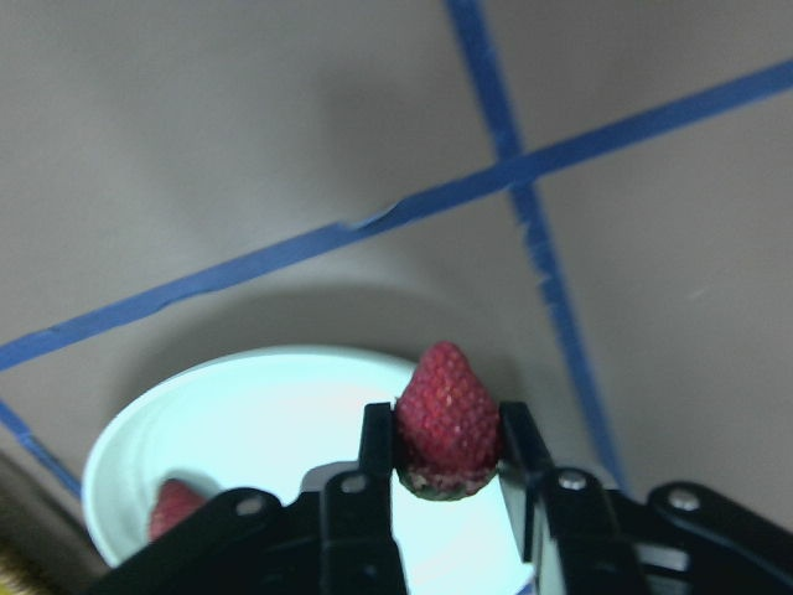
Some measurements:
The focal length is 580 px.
Question: The strawberry at column 447, row 424, length end to end?
Answer: 1.6 inches.

Question: How far is the strawberry at column 447, row 424 from where the picture was taken?
Answer: 5.5 inches.

Question: How much is the width of the strawberry at column 447, row 424?
Answer: 1.0 inches.

